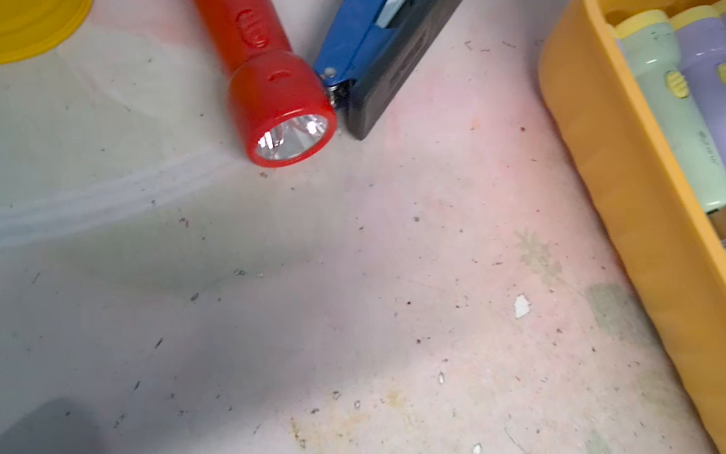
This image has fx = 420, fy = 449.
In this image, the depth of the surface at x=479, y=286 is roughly 227 millimeters.
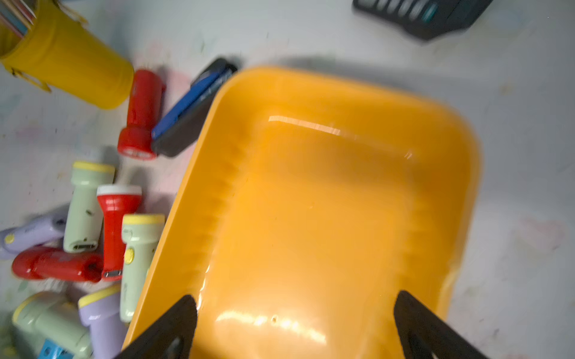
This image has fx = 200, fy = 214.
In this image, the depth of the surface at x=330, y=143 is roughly 256 millimeters.
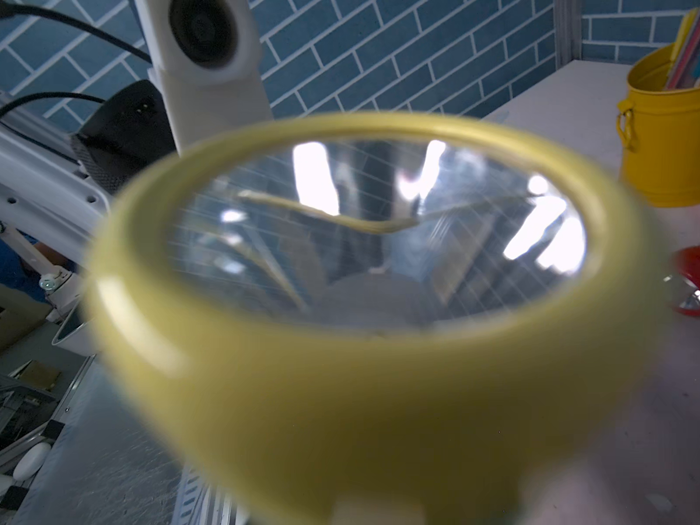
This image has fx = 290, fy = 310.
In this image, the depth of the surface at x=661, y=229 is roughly 288 millimeters.
